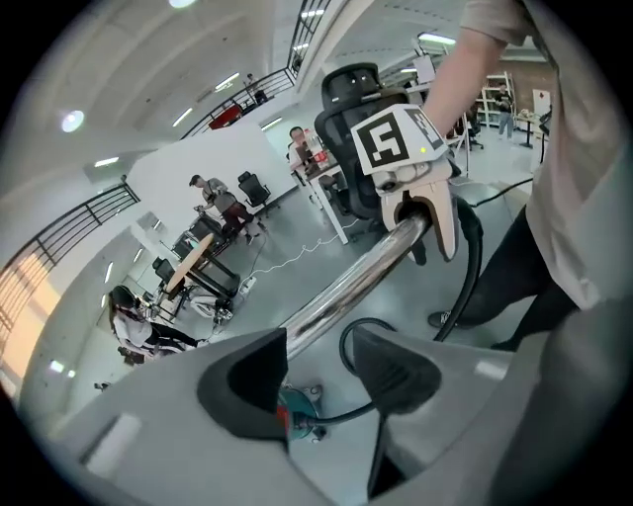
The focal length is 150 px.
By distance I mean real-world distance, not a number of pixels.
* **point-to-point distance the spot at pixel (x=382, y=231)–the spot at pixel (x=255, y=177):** 11 feet.
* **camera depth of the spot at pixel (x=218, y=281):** 8 feet.
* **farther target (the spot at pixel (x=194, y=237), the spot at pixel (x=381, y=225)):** The spot at pixel (x=194, y=237).
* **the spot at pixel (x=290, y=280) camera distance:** 5 feet.
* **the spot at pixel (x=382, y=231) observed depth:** 4 feet.
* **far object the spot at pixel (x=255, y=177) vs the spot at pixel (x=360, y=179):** The spot at pixel (x=255, y=177).
